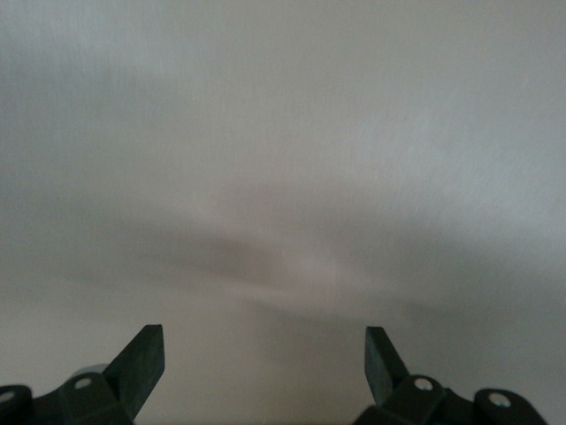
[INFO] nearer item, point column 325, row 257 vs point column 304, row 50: point column 304, row 50
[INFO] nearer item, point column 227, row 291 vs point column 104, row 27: point column 104, row 27
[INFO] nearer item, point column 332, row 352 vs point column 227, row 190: point column 227, row 190
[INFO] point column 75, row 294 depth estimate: 20.4 centimeters
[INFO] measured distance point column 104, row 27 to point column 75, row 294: 15.0 centimeters
